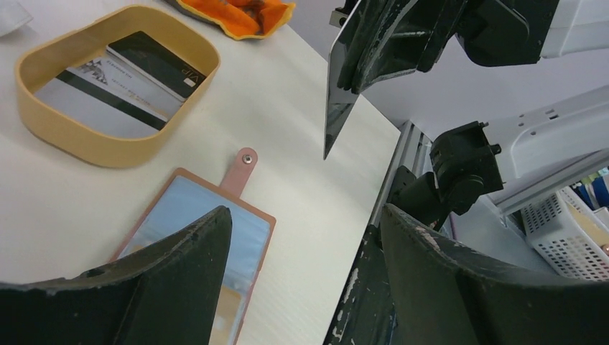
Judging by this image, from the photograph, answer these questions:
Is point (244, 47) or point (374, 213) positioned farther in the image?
point (244, 47)

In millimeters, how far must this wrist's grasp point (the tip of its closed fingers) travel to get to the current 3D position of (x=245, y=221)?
145

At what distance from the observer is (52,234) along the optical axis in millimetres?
198

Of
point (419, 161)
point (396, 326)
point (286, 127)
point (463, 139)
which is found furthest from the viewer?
point (419, 161)

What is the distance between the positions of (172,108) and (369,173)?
28.7cm

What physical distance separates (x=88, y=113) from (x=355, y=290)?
0.951 ft

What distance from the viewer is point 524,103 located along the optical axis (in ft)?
1.986

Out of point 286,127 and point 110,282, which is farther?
point 286,127

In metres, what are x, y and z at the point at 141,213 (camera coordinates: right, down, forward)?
(-0.130, 0.031, 0.239)

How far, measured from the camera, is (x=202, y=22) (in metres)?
0.440

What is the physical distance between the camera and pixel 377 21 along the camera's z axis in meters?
0.147

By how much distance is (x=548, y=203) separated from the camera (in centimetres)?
67.7

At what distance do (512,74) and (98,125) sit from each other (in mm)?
670

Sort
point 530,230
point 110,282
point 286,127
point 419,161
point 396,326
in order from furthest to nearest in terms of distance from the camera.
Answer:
point 530,230 > point 419,161 > point 286,127 > point 396,326 > point 110,282

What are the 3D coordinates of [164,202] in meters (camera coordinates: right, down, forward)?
(-0.116, 0.023, 0.247)

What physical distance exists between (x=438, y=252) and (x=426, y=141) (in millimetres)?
648

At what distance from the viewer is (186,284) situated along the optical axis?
93mm

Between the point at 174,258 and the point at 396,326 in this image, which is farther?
the point at 396,326

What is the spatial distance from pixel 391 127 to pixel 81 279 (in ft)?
1.981

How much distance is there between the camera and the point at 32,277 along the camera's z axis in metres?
0.181

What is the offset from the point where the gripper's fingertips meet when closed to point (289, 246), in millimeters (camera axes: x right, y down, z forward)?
(-17, 53, 155)

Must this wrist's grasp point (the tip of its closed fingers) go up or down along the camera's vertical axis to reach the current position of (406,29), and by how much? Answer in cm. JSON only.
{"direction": "up", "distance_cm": 10.4}

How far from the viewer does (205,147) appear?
312mm

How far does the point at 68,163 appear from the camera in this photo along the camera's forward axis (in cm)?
22.8

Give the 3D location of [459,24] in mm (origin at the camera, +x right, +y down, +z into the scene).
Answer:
(119, -118, 244)

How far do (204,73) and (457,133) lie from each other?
31.1 cm

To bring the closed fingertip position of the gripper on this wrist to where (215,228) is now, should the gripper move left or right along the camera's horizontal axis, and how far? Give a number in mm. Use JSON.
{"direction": "left", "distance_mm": 35}
